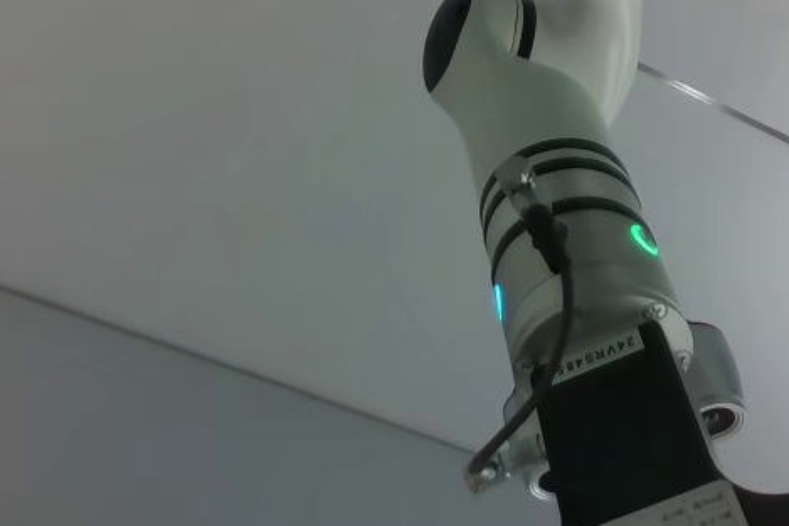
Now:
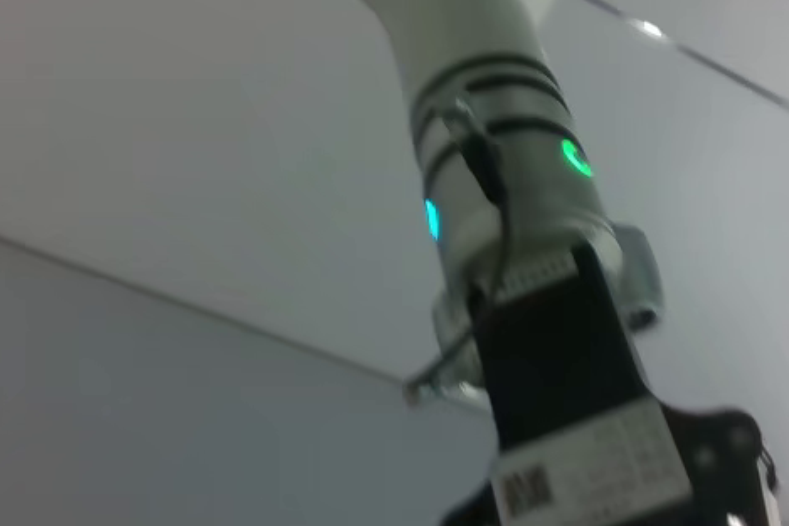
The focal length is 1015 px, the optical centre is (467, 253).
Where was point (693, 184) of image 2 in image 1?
[745, 244]
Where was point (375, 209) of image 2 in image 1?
[429, 273]
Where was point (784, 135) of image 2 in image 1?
out of view
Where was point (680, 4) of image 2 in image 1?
[725, 69]
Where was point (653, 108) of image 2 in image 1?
[702, 170]
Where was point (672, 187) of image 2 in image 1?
[723, 248]
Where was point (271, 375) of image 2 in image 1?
[328, 437]
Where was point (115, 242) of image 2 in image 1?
[180, 308]
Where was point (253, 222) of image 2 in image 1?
[311, 287]
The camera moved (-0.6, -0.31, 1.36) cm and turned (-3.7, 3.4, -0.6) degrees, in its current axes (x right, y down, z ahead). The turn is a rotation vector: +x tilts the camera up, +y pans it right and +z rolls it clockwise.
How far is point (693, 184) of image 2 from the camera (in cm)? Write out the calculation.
In image 1: (745, 244)
Lens distortion: small
With the camera's turn undone = (745, 244) rotated by (3.7, -3.4, 0.6) degrees = (682, 181)
Shift in x = 682 − 693 = -11 px
Pixels from centre = 682 − 467 = 215 px
Depth = (focal length × move right − pixels from centre × move ahead) ÷ shift = (1015 × (-0.6) − 215 × 1.36) ÷ (-11) = (-609 − 292.4) ÷ (-11) = -901.4 ÷ (-11) = 81.9 cm
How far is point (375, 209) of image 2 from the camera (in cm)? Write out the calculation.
In image 1: (429, 273)
Lens distortion: small
With the camera's turn undone = (429, 273) rotated by (3.7, -3.4, 0.6) degrees = (369, 207)
Shift in x = 369 − 375 = -6 px, too small to triangulate
Depth ≈ 79.8 cm
